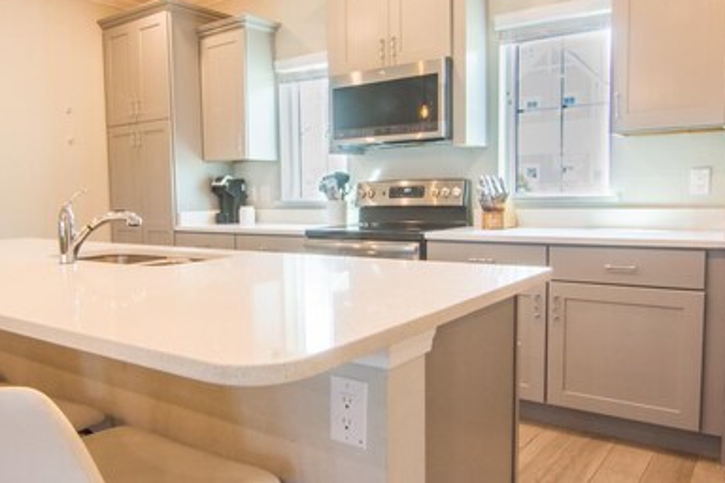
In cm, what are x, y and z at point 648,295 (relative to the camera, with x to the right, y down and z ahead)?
(116, 22, 280)

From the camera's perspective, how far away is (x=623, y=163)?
3.39 meters

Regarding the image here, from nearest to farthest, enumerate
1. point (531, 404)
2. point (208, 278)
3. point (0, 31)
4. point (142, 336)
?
1. point (142, 336)
2. point (208, 278)
3. point (531, 404)
4. point (0, 31)

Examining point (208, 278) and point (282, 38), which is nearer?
point (208, 278)

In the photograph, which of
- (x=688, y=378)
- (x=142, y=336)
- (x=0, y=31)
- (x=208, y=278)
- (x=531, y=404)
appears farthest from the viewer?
(x=0, y=31)

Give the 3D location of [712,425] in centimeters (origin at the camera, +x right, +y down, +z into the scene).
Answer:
(137, 73, 274)

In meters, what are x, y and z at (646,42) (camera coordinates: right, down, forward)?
(1.22, -0.86, 2.99)

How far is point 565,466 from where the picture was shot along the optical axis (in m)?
2.70

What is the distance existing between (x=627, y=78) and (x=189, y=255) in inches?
82.2

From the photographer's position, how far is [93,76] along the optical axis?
4.68 m

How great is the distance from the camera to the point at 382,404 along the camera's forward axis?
1128 millimetres

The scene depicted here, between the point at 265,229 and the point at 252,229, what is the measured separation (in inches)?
4.1

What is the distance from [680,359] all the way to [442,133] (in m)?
1.57

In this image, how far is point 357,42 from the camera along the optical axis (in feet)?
12.5

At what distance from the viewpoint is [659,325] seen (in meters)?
2.80

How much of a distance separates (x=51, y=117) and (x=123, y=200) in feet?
2.58

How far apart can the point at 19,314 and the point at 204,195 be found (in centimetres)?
357

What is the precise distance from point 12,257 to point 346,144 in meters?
2.16

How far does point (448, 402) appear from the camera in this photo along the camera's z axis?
1.40m

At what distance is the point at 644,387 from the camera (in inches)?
112

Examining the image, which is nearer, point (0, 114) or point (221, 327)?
point (221, 327)

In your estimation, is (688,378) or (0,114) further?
(0,114)

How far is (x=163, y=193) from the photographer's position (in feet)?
14.6
